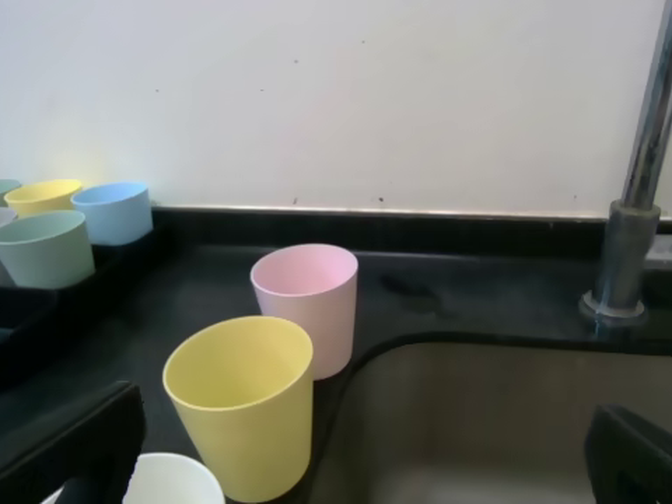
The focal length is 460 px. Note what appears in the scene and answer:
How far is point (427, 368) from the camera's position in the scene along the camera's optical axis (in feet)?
1.161

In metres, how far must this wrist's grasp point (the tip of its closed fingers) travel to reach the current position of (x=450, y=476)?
0.210

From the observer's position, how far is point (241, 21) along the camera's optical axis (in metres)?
0.457

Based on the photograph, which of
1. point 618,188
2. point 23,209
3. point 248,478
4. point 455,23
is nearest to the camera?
point 248,478

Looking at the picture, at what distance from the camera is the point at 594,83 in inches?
16.06

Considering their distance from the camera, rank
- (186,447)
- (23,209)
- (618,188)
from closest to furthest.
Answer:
(186,447) < (618,188) < (23,209)

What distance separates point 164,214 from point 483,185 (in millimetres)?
369

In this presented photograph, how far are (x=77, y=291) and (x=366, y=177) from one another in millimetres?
298

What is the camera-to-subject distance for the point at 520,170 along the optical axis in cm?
45.8

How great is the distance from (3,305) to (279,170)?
0.289 m

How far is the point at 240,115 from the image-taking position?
1.646 ft

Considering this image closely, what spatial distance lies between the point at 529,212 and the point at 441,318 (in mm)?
165

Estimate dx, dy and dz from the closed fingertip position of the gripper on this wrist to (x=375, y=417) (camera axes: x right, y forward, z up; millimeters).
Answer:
(22, 221, -81)

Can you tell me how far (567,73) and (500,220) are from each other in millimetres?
151

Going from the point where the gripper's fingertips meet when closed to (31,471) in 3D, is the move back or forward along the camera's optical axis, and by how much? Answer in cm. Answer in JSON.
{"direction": "back", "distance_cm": 2.8}

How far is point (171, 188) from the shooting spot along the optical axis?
1.846 feet

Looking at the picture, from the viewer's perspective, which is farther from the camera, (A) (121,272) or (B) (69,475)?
(A) (121,272)

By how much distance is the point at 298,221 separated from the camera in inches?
20.73

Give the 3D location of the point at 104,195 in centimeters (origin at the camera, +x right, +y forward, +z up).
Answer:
(-26.2, 53.6, 6.4)

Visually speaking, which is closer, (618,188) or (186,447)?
(186,447)

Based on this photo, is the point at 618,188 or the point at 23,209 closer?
the point at 618,188

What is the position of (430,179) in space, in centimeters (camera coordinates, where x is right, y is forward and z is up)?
(10.1, 48.4, 7.7)

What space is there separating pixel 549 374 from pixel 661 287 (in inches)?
6.03

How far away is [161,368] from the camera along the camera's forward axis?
1.247 feet

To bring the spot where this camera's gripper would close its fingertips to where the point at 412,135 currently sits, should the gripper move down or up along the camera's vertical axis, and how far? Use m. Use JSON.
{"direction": "up", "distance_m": 0.155}

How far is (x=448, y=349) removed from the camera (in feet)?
1.222

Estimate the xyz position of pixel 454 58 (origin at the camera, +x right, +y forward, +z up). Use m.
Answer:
(0.112, 0.427, 0.183)
